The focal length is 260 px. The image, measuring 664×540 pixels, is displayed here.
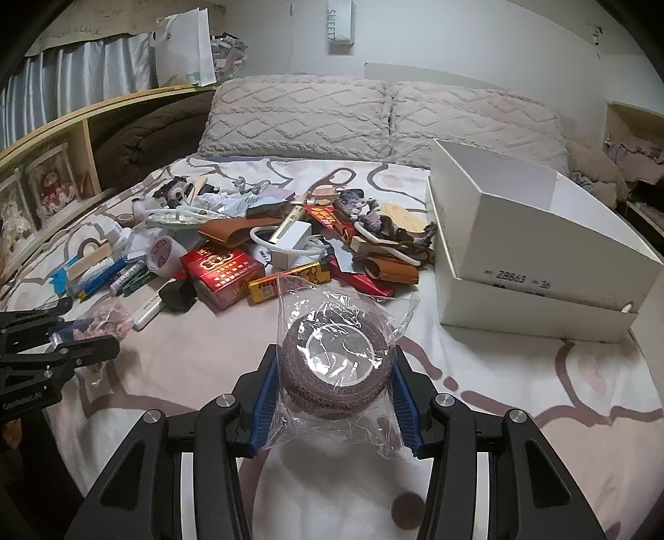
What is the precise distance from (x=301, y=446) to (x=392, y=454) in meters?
0.049

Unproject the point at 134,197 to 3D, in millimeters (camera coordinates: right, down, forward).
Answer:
(-453, -174, 449)

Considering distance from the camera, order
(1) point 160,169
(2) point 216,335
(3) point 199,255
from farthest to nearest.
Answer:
1. (1) point 160,169
2. (3) point 199,255
3. (2) point 216,335

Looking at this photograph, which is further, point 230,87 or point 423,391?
point 230,87

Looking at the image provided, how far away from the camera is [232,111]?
729 millimetres

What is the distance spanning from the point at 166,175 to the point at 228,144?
27.4 cm

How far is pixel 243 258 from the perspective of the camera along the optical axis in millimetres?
240

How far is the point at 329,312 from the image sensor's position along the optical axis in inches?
4.36

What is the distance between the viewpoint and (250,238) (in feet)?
0.890

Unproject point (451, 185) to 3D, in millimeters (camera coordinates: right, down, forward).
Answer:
(115, -83, 222)

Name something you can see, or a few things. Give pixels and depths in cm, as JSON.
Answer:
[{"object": "red carton", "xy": [224, 270], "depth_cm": 22.4}, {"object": "wrapped brown tape roll", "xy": [337, 368], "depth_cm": 9.1}, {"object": "white box", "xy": [542, 265], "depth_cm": 14.6}, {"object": "bed", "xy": [521, 395], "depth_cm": 13.1}]

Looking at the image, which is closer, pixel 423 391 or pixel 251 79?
pixel 423 391

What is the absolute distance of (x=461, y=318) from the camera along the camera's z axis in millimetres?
193

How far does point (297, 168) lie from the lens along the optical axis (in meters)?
0.543

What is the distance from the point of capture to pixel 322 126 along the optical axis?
70.5cm

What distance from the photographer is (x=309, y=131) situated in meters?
0.708

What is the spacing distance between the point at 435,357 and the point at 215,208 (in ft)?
1.099

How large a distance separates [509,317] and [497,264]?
55 millimetres
